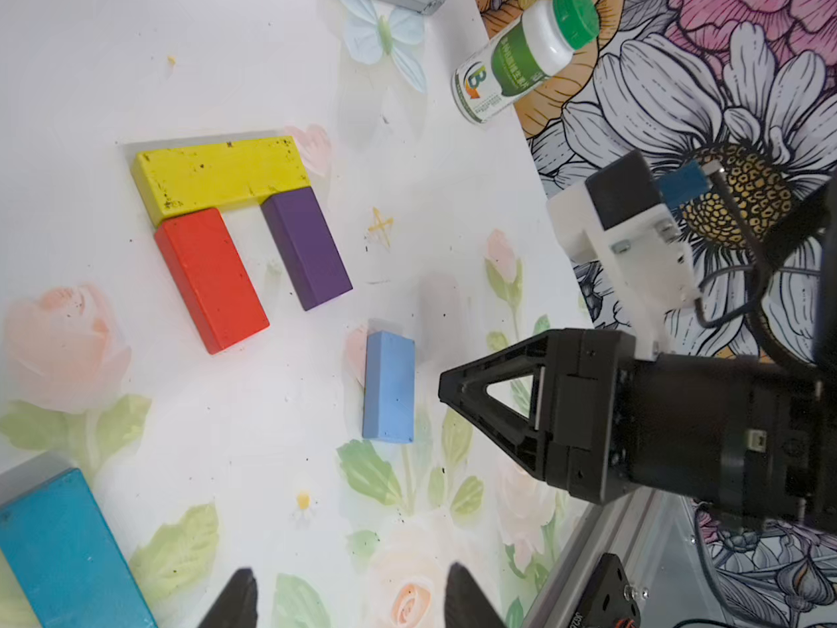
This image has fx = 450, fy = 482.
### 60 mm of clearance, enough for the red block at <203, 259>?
Yes.

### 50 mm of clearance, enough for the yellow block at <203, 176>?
Yes.

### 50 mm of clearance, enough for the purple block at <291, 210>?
Yes.

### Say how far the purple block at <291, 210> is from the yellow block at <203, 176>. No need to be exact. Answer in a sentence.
I get 48 mm.

